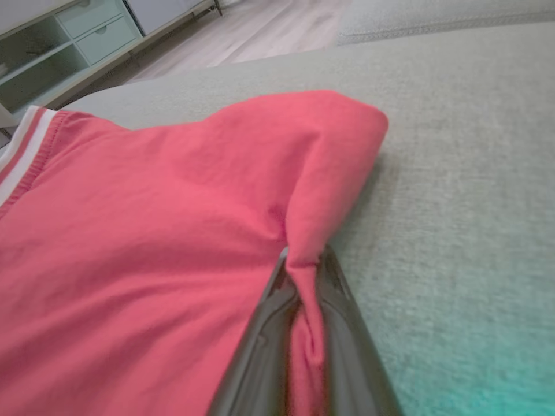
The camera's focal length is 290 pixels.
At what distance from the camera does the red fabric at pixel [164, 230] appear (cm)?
11.6 cm.
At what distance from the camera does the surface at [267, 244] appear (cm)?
10.4 cm.
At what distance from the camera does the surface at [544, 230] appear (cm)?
8.0 cm.
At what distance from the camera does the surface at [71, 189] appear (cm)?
15.3 cm.
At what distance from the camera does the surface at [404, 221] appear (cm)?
10.0 cm.
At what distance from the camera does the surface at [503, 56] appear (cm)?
16.0 cm.
